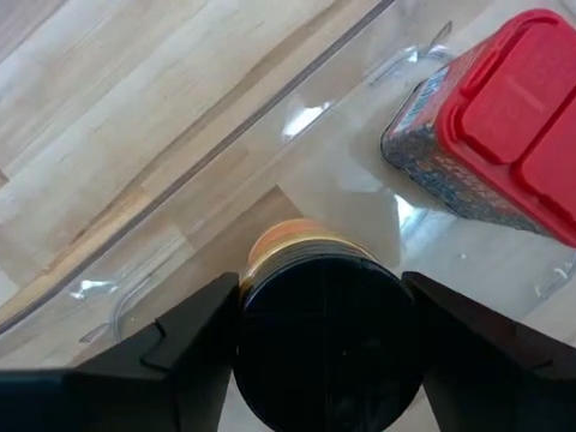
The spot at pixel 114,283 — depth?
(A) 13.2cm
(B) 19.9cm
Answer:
(B) 19.9cm
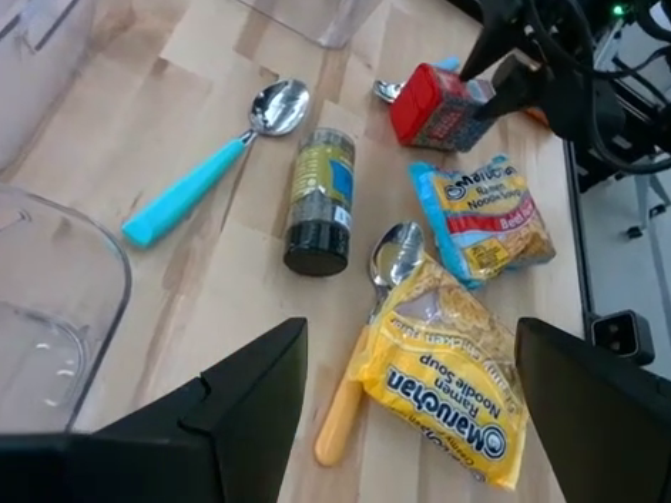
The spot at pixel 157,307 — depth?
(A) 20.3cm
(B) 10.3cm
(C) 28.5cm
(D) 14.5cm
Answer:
(C) 28.5cm
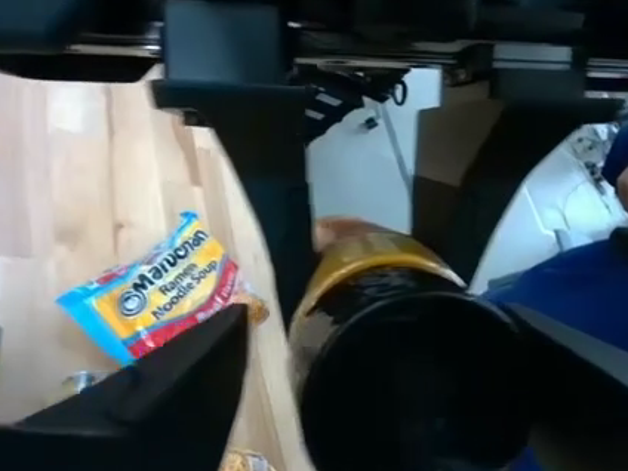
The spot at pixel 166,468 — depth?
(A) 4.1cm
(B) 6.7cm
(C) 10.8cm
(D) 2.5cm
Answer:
(B) 6.7cm
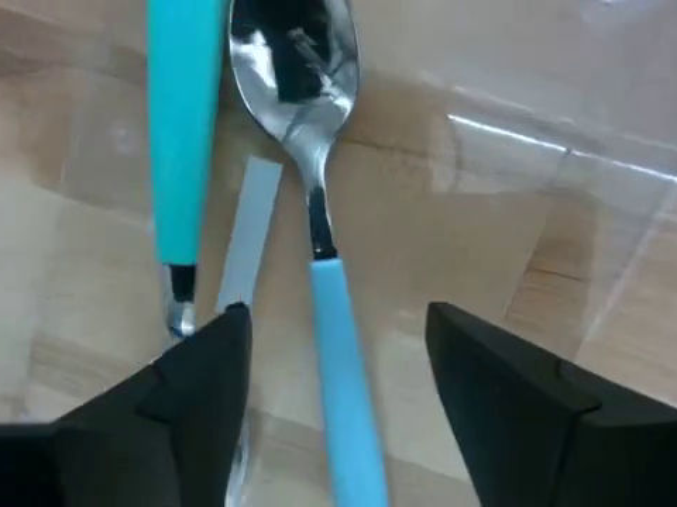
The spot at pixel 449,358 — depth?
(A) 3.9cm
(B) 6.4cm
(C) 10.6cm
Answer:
(C) 10.6cm
